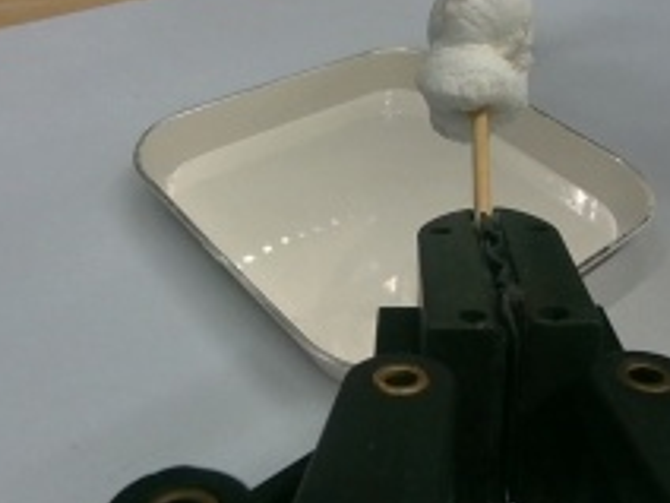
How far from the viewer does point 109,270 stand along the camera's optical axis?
0.780ft

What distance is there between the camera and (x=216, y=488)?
0.06 m

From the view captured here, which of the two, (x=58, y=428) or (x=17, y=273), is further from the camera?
(x=17, y=273)

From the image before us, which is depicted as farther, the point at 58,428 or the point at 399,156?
the point at 399,156

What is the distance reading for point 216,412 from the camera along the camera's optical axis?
0.645 feet

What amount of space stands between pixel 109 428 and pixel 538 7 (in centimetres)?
34.1

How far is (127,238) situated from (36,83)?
0.393ft

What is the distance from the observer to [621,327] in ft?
0.72

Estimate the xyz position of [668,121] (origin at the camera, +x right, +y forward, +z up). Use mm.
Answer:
(161, 314, 63)

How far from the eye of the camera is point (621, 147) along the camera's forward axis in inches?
11.68

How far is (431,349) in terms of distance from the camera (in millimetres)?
77

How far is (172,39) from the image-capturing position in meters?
0.36

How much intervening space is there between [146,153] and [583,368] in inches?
8.39

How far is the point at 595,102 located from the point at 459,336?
0.940ft

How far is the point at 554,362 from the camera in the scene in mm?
74

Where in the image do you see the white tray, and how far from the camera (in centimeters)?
[225,128], 28.4 centimeters

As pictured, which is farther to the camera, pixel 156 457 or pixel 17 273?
pixel 17 273

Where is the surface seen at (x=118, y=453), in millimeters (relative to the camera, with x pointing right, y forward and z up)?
(-56, 187, -53)

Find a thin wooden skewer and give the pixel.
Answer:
(481,162)
